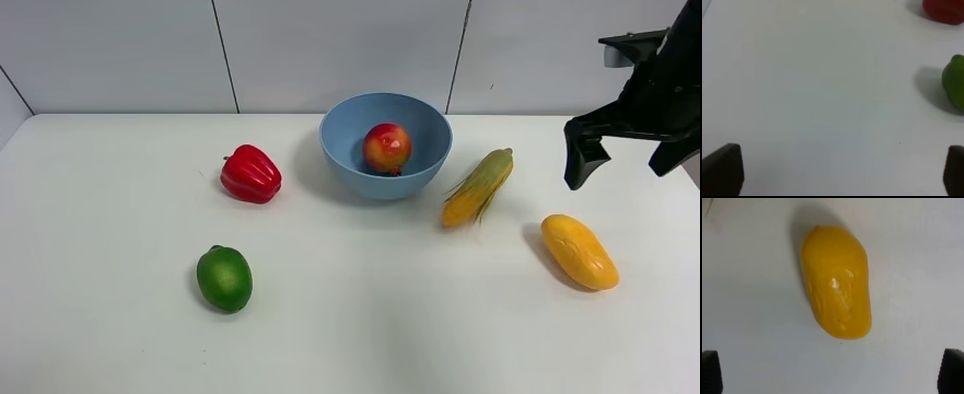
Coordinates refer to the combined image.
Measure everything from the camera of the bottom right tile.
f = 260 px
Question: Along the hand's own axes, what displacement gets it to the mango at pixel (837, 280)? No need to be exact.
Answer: The fingertips will meet the mango at pixel (837, 280) after a gripper-frame move of 6 millimeters to the right, 8 millimeters up and 115 millimeters forward.

